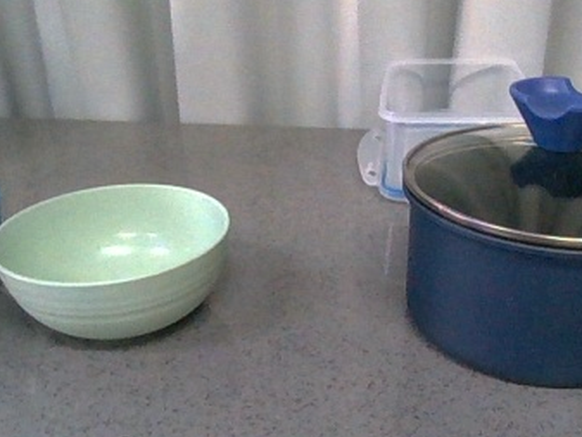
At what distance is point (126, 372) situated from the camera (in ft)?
1.24

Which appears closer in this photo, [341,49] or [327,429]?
[327,429]

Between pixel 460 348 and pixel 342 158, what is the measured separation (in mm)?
349

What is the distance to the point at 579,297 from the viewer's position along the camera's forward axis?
12.52 inches

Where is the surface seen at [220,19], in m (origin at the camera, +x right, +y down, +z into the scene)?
(-0.072, -0.205, 0.755)

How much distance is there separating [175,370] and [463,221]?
175 millimetres

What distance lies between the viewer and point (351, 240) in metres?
0.52

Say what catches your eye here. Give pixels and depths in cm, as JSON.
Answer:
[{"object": "green bowl", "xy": [109, 251], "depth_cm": 47.1}, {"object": "dark navy pot", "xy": [558, 278], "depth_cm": 31.5}]

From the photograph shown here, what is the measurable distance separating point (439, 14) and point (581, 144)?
0.42 metres

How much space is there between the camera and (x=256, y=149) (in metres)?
0.72

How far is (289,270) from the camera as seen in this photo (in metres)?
0.48

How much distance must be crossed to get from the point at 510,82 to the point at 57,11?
484 mm

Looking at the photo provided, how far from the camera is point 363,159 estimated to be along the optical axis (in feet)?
2.19

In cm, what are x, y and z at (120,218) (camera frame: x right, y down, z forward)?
(-11.3, 0.1, 47.3)

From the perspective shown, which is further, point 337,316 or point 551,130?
point 337,316

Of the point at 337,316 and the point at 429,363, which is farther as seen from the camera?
the point at 337,316

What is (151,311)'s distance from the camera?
37.7 cm

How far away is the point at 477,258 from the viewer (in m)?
0.33
